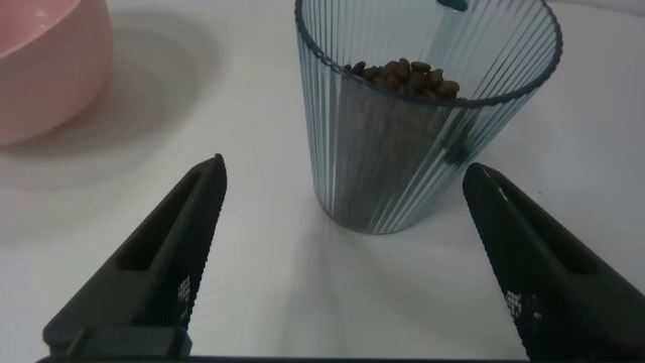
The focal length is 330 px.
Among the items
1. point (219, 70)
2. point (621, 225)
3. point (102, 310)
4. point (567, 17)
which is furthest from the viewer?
point (567, 17)

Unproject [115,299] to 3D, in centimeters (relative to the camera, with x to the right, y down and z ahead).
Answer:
(-4.3, 2.4, 6.8)

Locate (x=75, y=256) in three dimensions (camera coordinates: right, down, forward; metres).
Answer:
(-0.126, 0.037, 0.167)

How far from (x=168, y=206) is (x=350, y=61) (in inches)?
4.08

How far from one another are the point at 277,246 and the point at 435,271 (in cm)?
8.4

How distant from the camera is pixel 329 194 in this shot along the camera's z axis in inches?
6.34

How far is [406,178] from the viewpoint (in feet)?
0.394

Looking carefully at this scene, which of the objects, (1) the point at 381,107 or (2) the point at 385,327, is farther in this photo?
(2) the point at 385,327

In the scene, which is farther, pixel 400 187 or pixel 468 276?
pixel 468 276

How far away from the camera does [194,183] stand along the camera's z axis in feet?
0.343

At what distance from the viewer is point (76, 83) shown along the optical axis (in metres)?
0.176

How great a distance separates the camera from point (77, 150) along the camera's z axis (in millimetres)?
200

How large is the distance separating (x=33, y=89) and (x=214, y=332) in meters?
0.146

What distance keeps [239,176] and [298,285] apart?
74 mm

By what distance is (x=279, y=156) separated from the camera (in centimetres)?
20.4

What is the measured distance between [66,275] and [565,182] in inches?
11.35

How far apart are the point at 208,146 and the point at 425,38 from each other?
138mm

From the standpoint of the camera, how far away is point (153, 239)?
0.285ft

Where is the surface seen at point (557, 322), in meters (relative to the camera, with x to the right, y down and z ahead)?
(0.055, 0.032, 0.075)

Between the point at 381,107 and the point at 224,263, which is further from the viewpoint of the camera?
the point at 224,263

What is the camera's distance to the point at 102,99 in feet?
0.732

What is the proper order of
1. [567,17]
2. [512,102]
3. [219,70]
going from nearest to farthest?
[512,102]
[219,70]
[567,17]

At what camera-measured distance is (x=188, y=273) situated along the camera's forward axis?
90mm
